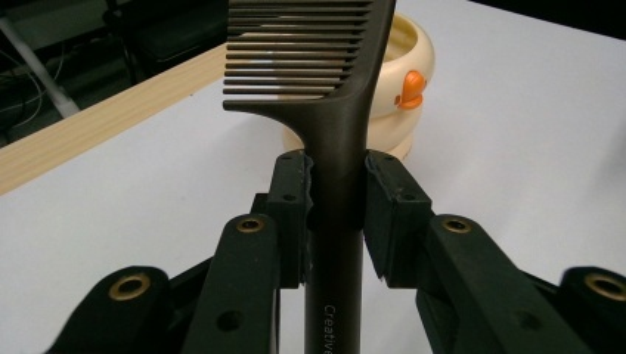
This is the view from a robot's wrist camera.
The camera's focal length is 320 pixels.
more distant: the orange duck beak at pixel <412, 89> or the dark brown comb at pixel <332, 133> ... the orange duck beak
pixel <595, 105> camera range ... 30.3 cm
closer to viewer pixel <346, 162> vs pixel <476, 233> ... pixel <476, 233>
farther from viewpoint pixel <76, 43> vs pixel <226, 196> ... pixel <76, 43>
